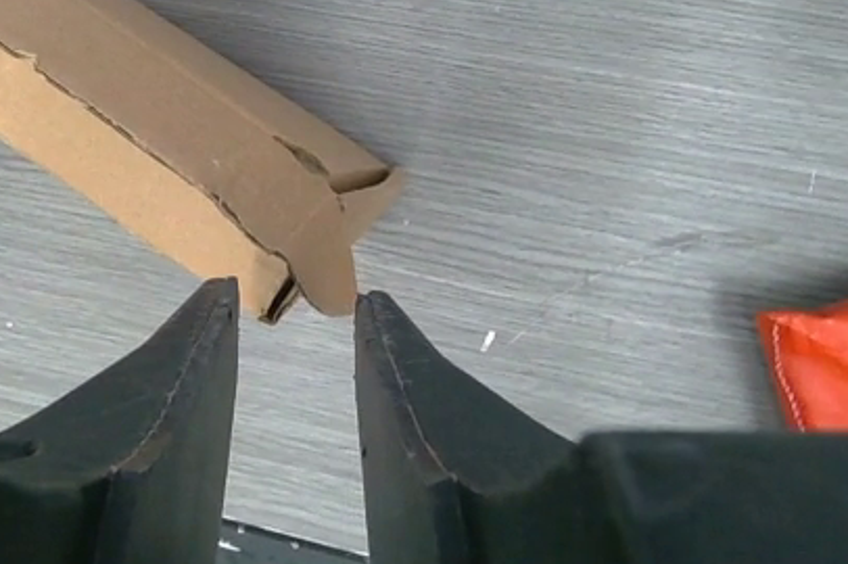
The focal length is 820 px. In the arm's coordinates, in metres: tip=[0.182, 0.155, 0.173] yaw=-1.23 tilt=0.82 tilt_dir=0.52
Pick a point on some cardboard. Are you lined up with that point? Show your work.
Cardboard: at (243, 186)
Spot straight below the gripper: (315, 284)
Error right in the image ≈ -0.015 m
Error up in the image ≈ 0.020 m
Image right, in the arm's axes = (cos(yaw), sin(yaw)) = (cos(-1.23), sin(-1.23)) = (0.334, -0.942)
Image up, in the arm's axes = (-sin(yaw), cos(yaw)) = (0.942, 0.334)
Move = error right × image right + error up × image up = -0.015 × (0.334, -0.942) + 0.020 × (0.942, 0.334) = (0.014, 0.021) m
Target = tip + move = (0.182, 0.155) + (0.014, 0.021) = (0.196, 0.176) m
Distance to move = √(0.014² + 0.021²) = 0.025 m
Lined up (within 0.02 m)? 0.025 ≥ 0.02, so no
